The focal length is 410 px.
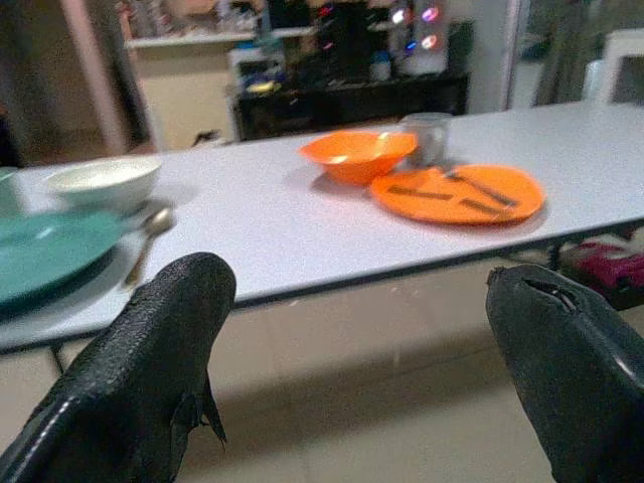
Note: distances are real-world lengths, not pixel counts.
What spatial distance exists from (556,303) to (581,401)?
1.7cm

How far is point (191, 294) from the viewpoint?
7.9 cm

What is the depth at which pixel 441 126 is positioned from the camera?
2.140ft

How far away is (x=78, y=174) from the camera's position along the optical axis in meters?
0.61

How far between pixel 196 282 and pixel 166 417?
2.6 centimetres

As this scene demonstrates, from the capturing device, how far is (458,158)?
28.27 inches

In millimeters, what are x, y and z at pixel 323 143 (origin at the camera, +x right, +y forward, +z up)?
(-2, 695, 167)

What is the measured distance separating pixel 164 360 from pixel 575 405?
68 mm

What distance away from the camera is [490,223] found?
0.47 meters

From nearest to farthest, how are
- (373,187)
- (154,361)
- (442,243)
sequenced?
(154,361)
(442,243)
(373,187)

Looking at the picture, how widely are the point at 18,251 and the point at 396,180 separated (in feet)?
1.60

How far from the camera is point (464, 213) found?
500 millimetres

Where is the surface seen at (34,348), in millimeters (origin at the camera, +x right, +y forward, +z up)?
(-239, 337, -88)

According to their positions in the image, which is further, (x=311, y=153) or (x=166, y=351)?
(x=311, y=153)

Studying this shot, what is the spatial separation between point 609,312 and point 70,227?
0.56m

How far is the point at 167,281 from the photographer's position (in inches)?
3.10

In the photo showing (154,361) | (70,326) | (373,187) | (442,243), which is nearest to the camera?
(154,361)

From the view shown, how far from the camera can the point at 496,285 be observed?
9.6cm

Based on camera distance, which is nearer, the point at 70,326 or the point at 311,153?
the point at 70,326

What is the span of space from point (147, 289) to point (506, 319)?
0.246ft

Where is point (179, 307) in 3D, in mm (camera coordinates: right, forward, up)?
(-26, 74, -12)

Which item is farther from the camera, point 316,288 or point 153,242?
point 153,242

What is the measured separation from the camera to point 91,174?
2.029 ft
